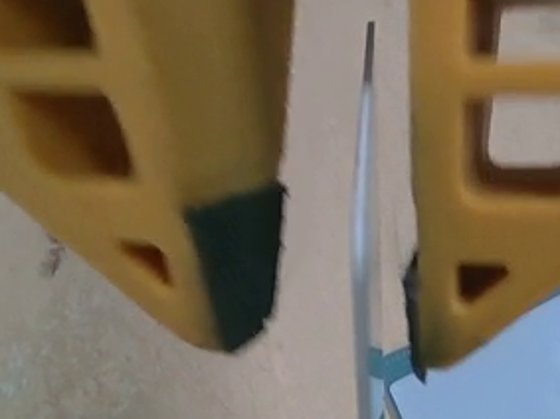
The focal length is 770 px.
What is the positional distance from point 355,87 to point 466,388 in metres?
0.177

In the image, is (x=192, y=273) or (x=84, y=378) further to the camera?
(x=84, y=378)

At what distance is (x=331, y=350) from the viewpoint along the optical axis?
1.216 ft

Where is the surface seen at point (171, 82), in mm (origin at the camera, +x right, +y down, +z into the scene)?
(-10, -12, 72)

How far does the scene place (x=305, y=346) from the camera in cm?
37.8

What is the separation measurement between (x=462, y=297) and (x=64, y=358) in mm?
397

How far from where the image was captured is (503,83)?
6.1 cm

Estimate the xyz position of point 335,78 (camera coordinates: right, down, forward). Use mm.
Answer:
(31, -72, 430)

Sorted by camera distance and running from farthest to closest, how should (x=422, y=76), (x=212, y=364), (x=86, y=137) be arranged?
(x=212, y=364), (x=86, y=137), (x=422, y=76)

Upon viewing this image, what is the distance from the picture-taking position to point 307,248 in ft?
1.304

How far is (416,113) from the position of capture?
0.064m

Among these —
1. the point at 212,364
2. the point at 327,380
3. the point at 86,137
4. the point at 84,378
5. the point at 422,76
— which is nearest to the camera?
the point at 422,76

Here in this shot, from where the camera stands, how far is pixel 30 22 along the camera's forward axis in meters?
0.075

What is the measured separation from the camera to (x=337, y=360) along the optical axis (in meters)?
0.368

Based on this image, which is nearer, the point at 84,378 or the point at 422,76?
the point at 422,76

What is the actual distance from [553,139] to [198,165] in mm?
316

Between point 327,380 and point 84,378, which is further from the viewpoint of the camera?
point 84,378

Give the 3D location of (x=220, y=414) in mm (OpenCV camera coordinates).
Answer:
(-29, 102, 384)

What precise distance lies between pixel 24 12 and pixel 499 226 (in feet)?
0.156

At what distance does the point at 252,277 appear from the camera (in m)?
0.091

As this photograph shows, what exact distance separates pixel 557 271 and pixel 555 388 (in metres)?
0.268

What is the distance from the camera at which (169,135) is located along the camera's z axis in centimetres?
7.3

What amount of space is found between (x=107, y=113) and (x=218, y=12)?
0.056 feet
